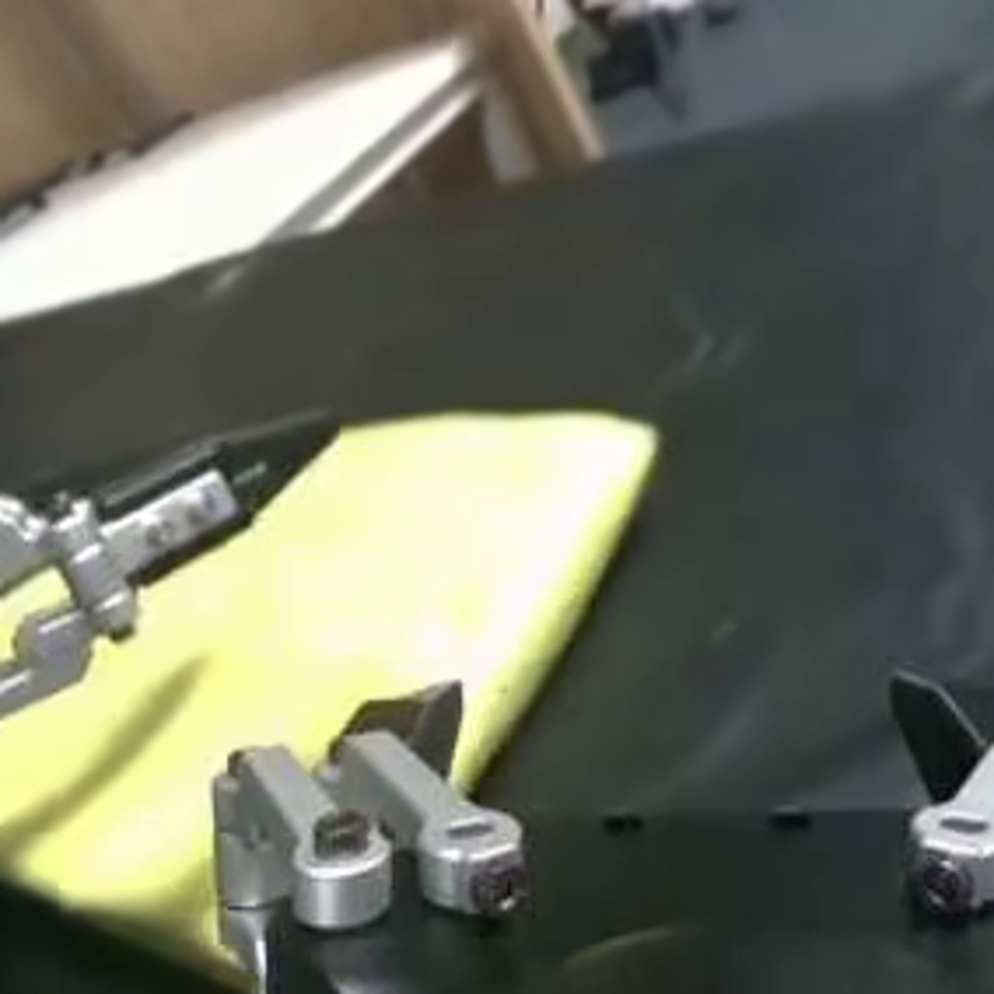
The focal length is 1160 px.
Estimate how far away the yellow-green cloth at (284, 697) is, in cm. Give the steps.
Actual size ≈ 22.7 cm
Edge pixels: (1, 875), (645, 472)
Size in the image = √((645 - 1)² + (875 - 472)²) = 760 px
Distance = focal length · actual size / size in the image = 1160 · 22.7 / 760 = 34.6 cm
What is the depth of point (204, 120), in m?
1.579
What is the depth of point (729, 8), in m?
4.104
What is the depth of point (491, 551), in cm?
36.0
